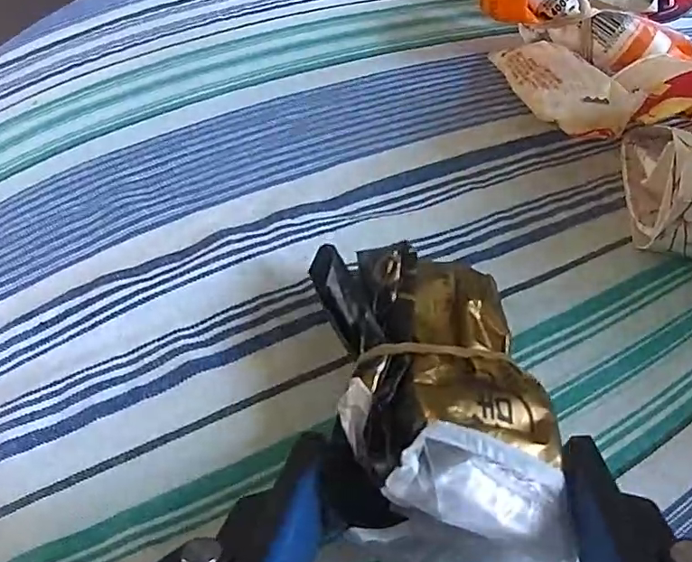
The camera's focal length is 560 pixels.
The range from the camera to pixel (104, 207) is 19 centimetres.
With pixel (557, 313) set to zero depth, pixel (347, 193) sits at 3 centimetres.
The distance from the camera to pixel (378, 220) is 18 centimetres.
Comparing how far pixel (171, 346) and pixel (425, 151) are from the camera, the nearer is pixel (171, 346).
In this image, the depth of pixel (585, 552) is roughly 9 centimetres.
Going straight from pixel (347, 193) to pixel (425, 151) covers 4 centimetres.
